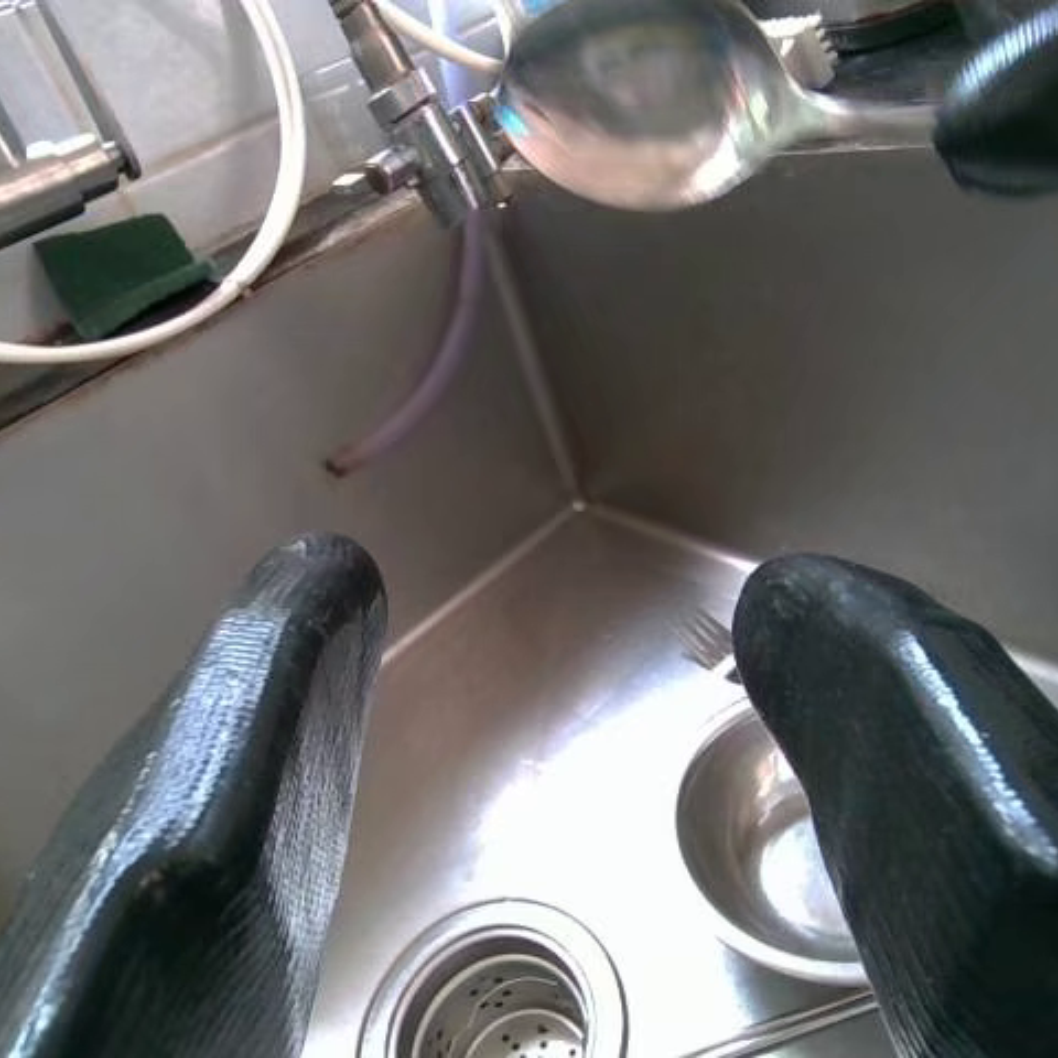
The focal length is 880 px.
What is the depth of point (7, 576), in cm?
37.3
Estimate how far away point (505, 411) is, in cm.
52.3
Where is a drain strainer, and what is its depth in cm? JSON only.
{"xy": [497, 1001], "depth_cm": 35.8}
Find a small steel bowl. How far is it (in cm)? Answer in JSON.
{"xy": [770, 829], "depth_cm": 35.6}
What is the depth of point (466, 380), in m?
0.498
